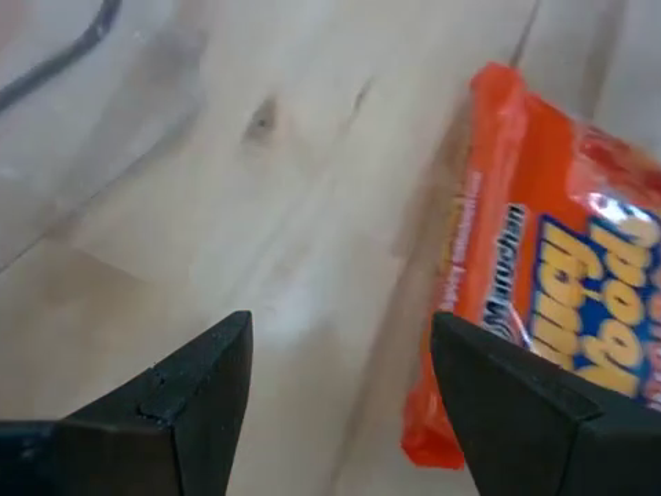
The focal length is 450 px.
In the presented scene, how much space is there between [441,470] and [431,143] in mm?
118

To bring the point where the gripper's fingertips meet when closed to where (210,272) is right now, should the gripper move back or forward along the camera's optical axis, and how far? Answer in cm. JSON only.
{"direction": "forward", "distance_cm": 3.1}

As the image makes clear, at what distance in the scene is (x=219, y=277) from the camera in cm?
14.1

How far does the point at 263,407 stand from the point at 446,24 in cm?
16.5

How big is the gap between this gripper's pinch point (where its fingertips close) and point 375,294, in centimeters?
4.9

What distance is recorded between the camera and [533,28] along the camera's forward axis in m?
0.201

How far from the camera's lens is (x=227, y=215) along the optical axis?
14.5 cm

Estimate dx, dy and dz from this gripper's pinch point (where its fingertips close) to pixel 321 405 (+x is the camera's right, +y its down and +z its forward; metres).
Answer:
(-0.006, 0.031, 0.035)

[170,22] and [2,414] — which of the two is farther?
[170,22]

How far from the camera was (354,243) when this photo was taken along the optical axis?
0.518 feet

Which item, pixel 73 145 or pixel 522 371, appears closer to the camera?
pixel 522 371

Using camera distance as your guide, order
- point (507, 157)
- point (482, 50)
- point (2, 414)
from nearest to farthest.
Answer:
point (2, 414) → point (507, 157) → point (482, 50)

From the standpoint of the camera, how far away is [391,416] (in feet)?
0.499

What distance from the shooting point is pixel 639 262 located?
14.9cm

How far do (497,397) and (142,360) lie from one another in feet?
0.329

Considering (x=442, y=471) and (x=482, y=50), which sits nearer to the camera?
(x=442, y=471)

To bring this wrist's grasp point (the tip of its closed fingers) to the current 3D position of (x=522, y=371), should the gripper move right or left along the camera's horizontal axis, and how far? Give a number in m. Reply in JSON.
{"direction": "right", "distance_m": 0.029}

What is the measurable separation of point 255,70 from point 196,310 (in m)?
0.086

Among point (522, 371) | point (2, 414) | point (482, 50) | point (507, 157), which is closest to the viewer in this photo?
point (522, 371)

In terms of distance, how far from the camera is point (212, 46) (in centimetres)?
15.3

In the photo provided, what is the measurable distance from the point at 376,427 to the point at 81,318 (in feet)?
0.327

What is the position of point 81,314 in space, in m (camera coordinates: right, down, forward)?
(-0.074, 0.020, 0.127)

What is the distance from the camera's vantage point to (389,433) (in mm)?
151

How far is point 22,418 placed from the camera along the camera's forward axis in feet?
0.387

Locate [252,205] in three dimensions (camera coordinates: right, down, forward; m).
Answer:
(-0.026, -0.014, 0.148)

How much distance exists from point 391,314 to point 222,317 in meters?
0.059

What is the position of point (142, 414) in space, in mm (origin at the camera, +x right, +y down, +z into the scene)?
(-25, 22, 58)
